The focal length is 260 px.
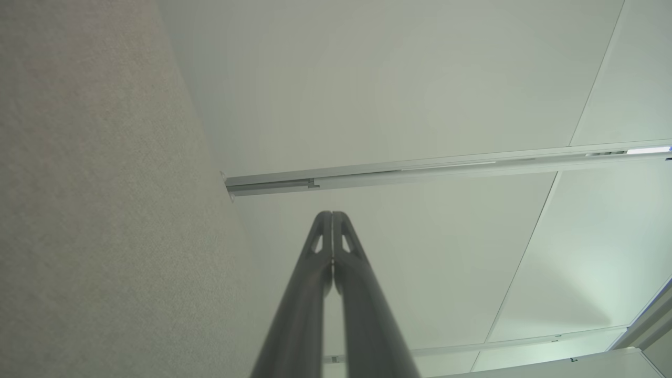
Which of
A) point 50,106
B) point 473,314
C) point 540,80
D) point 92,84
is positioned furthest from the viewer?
point 473,314

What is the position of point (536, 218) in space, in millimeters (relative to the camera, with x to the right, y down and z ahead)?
(589, 105, 752)

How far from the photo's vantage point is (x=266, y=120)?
608 millimetres

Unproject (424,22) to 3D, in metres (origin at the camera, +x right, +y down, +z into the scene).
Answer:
(0.175, -0.313, 0.503)

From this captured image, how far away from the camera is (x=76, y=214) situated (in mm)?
152

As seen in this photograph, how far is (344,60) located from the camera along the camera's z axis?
0.544 metres

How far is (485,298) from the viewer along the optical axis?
94.5 cm

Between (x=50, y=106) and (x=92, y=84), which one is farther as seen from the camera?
(x=92, y=84)

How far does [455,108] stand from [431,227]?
349 millimetres

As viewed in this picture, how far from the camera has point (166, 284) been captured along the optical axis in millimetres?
225

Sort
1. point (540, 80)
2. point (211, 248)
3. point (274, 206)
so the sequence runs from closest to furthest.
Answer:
point (211, 248), point (540, 80), point (274, 206)

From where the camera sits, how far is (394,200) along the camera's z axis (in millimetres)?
720

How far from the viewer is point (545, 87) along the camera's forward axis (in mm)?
556

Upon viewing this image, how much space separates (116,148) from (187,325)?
0.176 m

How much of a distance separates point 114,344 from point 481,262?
36.66 inches

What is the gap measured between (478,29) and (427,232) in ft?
1.734

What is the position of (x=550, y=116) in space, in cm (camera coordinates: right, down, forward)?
(50.1, -15.3, 59.3)

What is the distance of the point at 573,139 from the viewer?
62.2 centimetres

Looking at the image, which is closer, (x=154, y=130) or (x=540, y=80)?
(x=154, y=130)

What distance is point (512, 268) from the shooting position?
861 millimetres

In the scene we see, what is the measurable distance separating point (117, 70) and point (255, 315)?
0.409 metres

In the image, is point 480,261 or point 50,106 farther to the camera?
point 480,261

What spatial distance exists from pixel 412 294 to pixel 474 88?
702 mm
